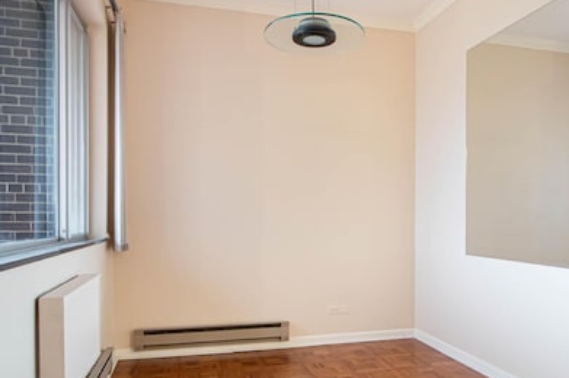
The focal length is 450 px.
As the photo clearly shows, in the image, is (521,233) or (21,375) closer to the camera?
(21,375)

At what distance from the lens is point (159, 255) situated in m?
3.85

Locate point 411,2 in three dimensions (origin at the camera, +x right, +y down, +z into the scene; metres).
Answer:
(1.13, -1.65, 4.08)

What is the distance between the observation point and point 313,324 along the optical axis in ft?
13.4

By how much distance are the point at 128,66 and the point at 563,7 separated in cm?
325

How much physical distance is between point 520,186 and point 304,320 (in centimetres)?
216

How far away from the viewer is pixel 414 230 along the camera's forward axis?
4.38 meters

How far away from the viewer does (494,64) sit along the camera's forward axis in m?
3.56

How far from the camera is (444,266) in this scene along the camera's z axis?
3.88 m

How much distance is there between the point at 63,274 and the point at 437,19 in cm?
367

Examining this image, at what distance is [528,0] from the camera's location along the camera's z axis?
10.1ft

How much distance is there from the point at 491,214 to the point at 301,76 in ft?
6.70

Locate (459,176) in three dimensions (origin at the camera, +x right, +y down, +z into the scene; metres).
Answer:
(1.47, -0.10, 3.73)

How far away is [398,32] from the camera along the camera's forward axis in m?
4.47

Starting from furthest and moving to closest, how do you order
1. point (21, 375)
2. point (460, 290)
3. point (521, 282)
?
1. point (460, 290)
2. point (521, 282)
3. point (21, 375)

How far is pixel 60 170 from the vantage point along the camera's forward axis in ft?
9.64

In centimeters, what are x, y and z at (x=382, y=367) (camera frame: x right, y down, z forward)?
(78, 142, 347)

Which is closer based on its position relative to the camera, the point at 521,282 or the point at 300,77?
the point at 521,282

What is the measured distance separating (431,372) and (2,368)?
2.85 meters

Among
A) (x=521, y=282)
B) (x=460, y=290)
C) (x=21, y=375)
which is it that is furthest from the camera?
(x=460, y=290)

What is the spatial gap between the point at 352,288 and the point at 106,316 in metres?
2.15

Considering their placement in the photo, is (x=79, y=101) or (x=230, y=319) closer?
(x=79, y=101)

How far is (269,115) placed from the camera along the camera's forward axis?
412 cm
